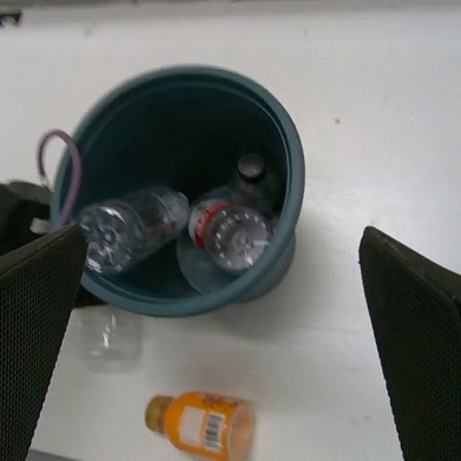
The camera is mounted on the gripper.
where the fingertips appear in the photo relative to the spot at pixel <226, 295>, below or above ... Above.
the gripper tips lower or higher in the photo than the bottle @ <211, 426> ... Higher.
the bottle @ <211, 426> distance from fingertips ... 16.2 inches.
